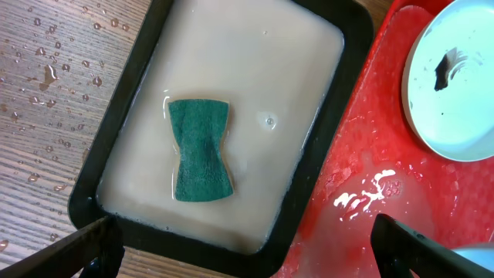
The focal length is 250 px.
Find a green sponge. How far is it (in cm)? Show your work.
Pixel: (197, 115)
Edge pixels: (198, 99), (203, 200)
Apparent size = sqrt((203 - 198)^2 + (200 - 99)^2) = 101 px
Real size: about 9.6 cm
Distance = focal length * real size / apparent size = 250 * 9.6 / 101 = 23.8 cm
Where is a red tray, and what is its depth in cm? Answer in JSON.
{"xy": [384, 176], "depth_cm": 28.8}
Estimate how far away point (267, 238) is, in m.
0.26
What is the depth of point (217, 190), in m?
0.24
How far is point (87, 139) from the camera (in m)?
0.22
